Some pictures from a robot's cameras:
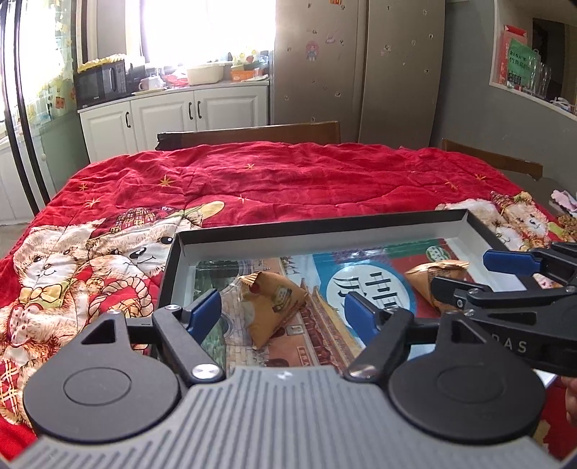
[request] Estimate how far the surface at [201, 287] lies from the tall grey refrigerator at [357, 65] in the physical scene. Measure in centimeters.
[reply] 130.5 centimetres.
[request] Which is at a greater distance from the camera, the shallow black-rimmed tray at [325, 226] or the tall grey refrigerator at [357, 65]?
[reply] The tall grey refrigerator.
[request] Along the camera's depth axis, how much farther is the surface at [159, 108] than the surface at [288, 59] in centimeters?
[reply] 37.6 centimetres.
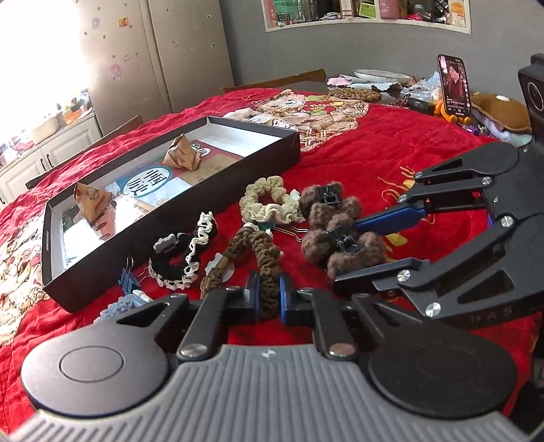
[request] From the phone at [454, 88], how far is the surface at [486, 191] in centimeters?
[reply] 47.3 centimetres.
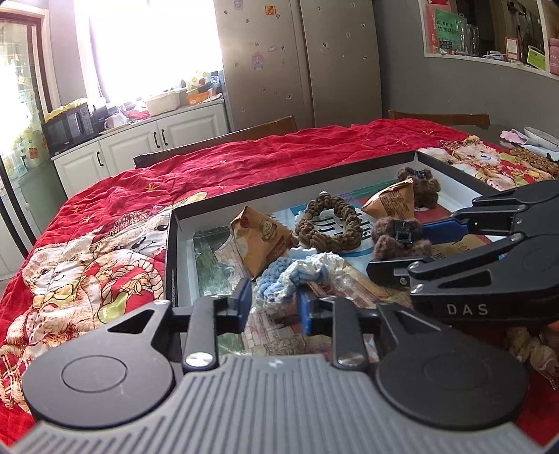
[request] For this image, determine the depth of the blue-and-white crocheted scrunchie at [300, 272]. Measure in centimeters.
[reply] 14.4 centimetres.
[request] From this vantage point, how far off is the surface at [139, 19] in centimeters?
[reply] 140.0 centimetres.
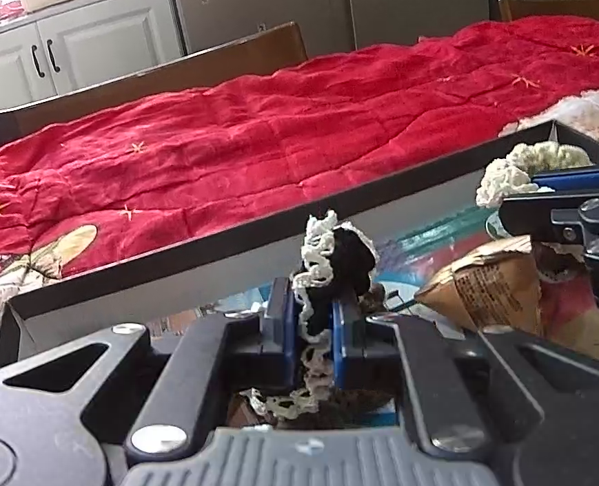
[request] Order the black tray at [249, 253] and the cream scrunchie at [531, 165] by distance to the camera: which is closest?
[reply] The cream scrunchie.
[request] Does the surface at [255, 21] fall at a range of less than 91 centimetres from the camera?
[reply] No.
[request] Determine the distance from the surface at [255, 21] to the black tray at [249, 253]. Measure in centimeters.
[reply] 116.3 centimetres.
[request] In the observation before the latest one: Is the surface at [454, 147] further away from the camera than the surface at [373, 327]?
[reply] Yes.
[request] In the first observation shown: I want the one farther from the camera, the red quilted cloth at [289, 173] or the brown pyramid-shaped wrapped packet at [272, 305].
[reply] The red quilted cloth.
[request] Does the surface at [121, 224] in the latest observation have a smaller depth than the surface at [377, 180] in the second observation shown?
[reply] No.
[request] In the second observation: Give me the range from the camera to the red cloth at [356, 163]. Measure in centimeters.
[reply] 29.9 centimetres.
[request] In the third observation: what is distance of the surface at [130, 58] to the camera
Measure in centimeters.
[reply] 156.1 centimetres.
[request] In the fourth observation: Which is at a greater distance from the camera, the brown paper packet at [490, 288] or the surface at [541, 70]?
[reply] The surface at [541, 70].
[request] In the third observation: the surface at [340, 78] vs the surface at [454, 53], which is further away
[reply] The surface at [340, 78].
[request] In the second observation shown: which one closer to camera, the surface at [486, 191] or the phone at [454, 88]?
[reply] The surface at [486, 191].
